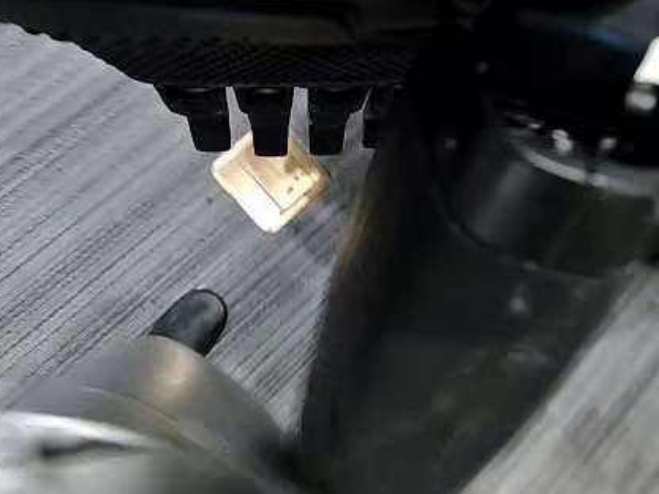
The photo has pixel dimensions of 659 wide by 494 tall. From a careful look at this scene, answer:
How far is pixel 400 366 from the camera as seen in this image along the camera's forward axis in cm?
6.9

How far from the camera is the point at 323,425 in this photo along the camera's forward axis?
0.085m

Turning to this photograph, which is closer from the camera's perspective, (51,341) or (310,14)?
(310,14)

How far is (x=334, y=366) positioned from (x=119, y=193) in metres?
0.576

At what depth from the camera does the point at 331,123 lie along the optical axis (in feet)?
0.433

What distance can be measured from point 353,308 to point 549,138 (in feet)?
0.113

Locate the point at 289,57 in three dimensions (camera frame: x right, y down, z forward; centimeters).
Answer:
(-0.6, -2.8, 7.0)

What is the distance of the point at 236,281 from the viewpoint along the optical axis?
0.598 meters

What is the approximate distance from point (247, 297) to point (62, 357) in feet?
0.735

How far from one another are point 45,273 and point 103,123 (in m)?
0.198

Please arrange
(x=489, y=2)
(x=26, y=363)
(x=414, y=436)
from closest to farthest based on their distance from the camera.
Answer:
(x=489, y=2), (x=414, y=436), (x=26, y=363)

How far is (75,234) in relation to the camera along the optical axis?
56.9 cm

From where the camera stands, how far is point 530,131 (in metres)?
0.051

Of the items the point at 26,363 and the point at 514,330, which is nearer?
the point at 514,330

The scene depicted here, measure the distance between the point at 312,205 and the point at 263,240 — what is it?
80 mm

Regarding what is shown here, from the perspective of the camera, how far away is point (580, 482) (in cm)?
66.4

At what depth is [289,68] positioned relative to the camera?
75 millimetres

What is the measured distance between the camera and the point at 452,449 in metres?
0.075

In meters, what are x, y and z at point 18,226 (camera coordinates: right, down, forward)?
(-0.374, -0.024, 0.558)

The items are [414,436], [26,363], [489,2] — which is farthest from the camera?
[26,363]

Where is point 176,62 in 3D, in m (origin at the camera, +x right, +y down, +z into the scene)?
(-0.024, -0.029, 0.072)

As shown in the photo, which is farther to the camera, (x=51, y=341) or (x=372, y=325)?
(x=51, y=341)

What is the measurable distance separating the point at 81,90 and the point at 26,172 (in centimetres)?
12.4
